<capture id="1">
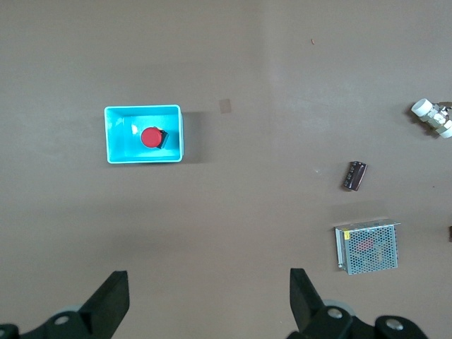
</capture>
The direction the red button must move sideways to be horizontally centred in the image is right.
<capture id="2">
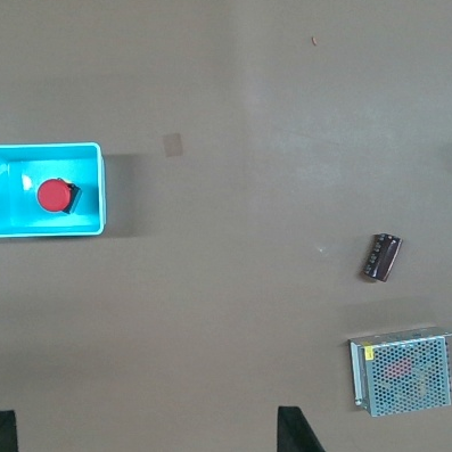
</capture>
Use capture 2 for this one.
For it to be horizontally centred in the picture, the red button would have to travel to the right.
